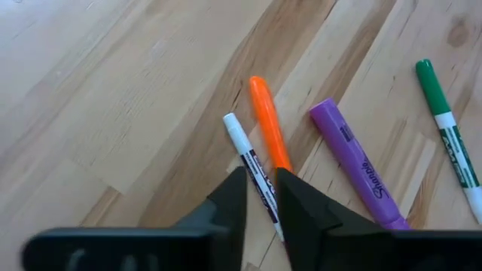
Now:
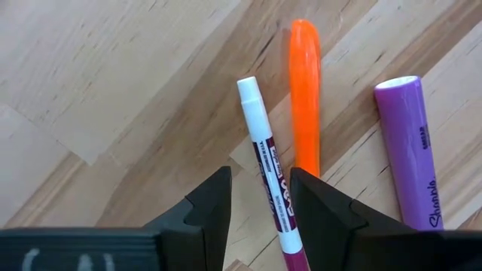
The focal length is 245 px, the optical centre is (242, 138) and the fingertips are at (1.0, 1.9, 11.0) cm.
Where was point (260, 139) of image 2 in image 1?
[245, 151]
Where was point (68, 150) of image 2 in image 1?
[107, 186]
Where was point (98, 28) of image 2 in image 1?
[130, 99]
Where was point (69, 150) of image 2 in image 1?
[108, 185]
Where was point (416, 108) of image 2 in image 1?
[334, 115]
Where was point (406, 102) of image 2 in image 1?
[329, 113]
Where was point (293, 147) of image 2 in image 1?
[269, 157]
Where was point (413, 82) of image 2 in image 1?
[328, 99]
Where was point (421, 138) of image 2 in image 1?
[343, 135]
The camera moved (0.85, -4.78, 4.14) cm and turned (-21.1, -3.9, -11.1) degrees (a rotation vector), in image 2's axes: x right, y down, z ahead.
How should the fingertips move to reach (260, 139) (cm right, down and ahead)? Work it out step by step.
In image 1: (245, 151)
Lens distortion: small
With the camera's turn undone = (245, 151) rotated by (21.1, 3.9, 11.1) degrees = (269, 61)
Shift in y = 61 − 139 = -78 px
Pixels from centre = 61 − 138 = -77 px
Depth = (focal length × move down − pixels from centre × move ahead) ÷ shift = (245 × (-4.78) − (-77) × 4.14) ÷ (-78) = (-1171.1 − (-318.78)) ÷ (-78) = -852.32 ÷ (-78) = 10.9 cm
Right of the camera = (x − centre x) × depth ÷ focal length = (260 − 242) × 10.9 ÷ 245 = 0.8 cm
Down from the camera = (y − centre y) × depth ÷ focal length = (139 − 138) × 10.9 ÷ 245 = 0.0 cm
From the fingertips = (right, down, depth) − fingertips = (0.8, 0.0, 10.9) − (1.0, 1.9, 11.0) = (-0.2, -1.9, -0.1) cm
Between the fingers? maybe
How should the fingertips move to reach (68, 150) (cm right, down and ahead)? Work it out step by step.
In image 1: (107, 186)
Lens distortion: small
With the camera's turn undone = (107, 186) rotated by (21.1, 3.9, 11.1) degrees = (128, 70)
Shift in y = 70 − 150 = -80 px
Pixels from centre = 70 − 138 = -68 px
Depth = (focal length × move down − pixels from centre × move ahead) ÷ shift = (245 × (-4.78) − (-68) × 4.14) ÷ (-80) = (-1171.1 − (-281.52)) ÷ (-80) = -889.58 ÷ (-80) = 11.1 cm
Right of the camera = (x − centre x) × depth ÷ focal length = (68 − 242) × 11.1 ÷ 245 = -7.9 cm
Down from the camera = (y − centre y) × depth ÷ focal length = (150 − 138) × 11.1 ÷ 245 = 0.5 cm
From the fingertips = (right, down, depth) − fingertips = (-7.9, 0.5, 11.1) − (1.0, 1.9, 11.0) = (-8.9, -1.4, 0.1) cm
Between the fingers? no
